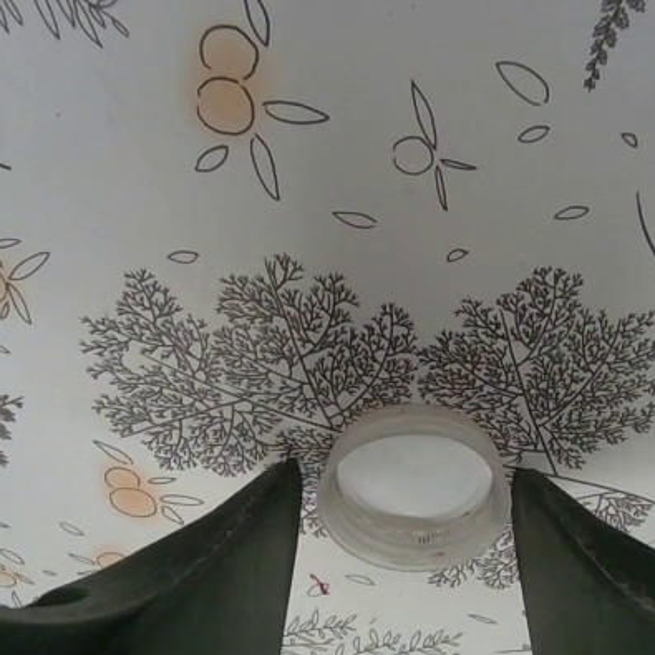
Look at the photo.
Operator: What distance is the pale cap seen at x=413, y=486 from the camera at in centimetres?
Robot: 14.9 cm
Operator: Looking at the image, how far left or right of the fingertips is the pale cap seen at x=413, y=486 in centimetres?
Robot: right 0.2 cm
